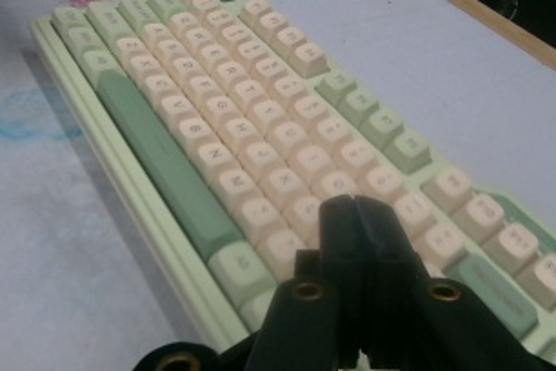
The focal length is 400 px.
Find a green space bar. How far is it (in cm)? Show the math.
Location: (208, 224)
Edges: (147, 172), (180, 150)
Span in pixels = √((180 - 147)² + (172 - 150)²) = 40 px
Physical span ≈ 1.7 cm
Depth = focal length · physical span / span in pixels = 400 · 1.7 / 40 = 17.0 cm
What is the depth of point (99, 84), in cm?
19.7
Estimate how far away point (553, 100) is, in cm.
32.7
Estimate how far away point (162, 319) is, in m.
0.157
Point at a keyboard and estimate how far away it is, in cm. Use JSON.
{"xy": [237, 128], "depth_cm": 18.9}
